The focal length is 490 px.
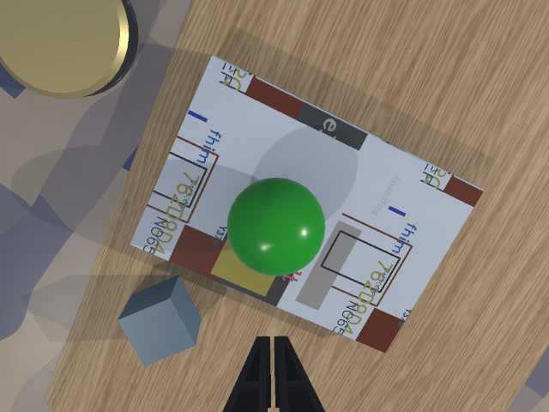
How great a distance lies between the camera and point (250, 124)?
12.75 inches

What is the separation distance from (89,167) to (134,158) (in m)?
0.033

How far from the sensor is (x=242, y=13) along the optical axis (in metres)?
0.330

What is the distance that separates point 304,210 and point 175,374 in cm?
20.3

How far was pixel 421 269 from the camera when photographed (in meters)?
0.356

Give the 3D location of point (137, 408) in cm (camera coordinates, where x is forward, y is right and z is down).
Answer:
(41.0, -11.3, 16.8)

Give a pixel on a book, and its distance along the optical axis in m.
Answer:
(352, 182), 0.337 m

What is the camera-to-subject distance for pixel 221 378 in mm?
405

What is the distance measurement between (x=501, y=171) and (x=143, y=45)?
0.271 m

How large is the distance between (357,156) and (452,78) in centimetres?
9.0

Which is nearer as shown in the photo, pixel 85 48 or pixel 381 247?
pixel 85 48

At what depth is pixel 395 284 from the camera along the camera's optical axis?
14.12 inches

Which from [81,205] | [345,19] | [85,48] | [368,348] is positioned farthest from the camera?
[368,348]

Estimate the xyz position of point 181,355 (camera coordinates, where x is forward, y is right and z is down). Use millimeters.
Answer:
(398, -75, 121)

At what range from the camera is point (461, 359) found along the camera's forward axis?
0.408 metres

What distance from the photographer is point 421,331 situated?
39.9 centimetres

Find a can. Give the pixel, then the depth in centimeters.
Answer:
[68,45], 29.9 centimeters

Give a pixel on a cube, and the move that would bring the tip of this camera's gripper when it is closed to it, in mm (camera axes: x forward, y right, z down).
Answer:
(160, 320), offset (205, -79, 38)

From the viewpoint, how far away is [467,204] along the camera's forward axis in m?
0.344

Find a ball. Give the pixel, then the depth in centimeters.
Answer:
(275, 227), 28.0 centimeters

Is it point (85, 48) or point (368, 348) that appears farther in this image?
point (368, 348)
